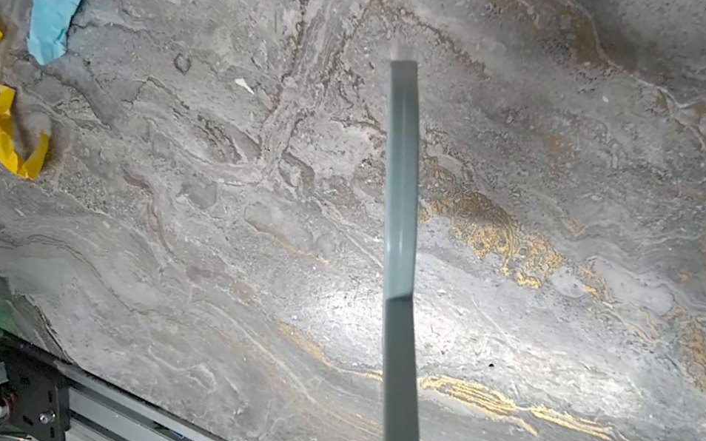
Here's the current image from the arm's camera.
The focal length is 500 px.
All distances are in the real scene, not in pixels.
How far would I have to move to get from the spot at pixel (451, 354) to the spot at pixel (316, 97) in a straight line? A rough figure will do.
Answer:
Approx. 16 cm
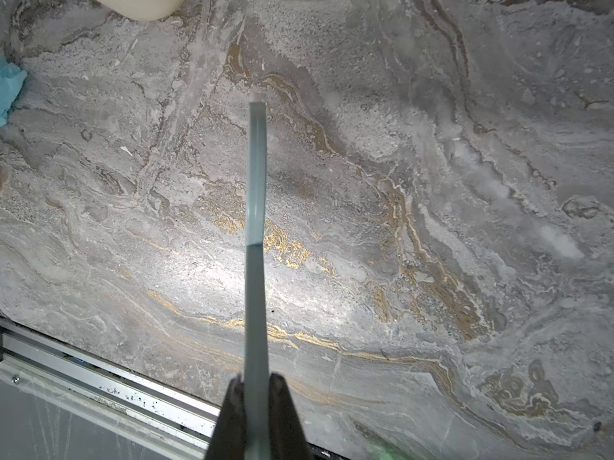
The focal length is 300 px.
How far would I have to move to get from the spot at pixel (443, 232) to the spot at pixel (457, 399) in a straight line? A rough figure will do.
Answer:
Approx. 14 cm
